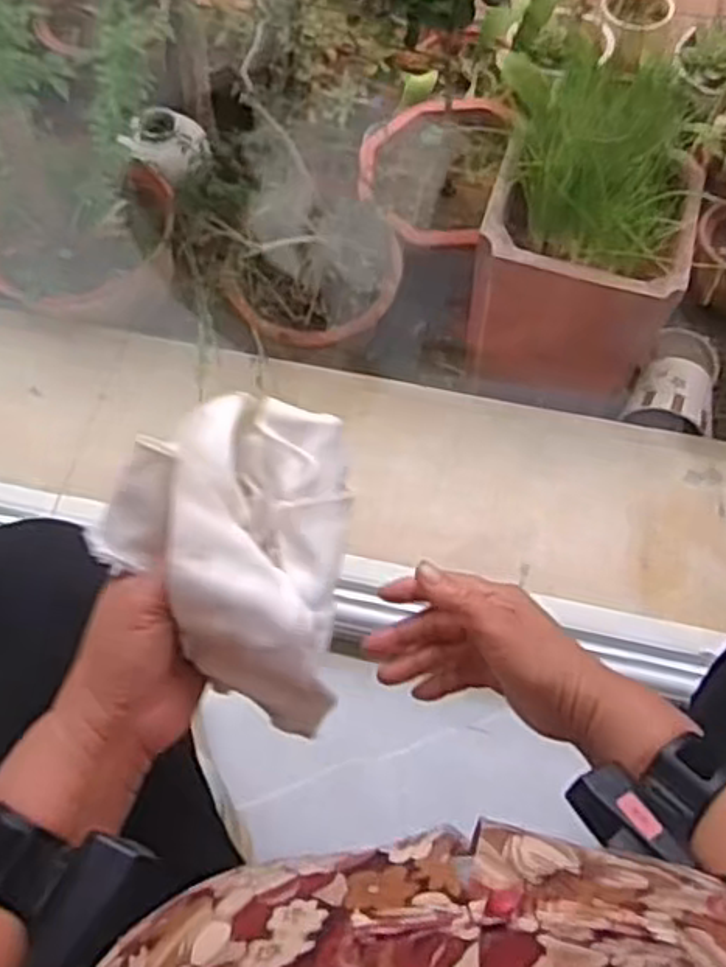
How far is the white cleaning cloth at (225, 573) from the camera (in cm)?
51.4
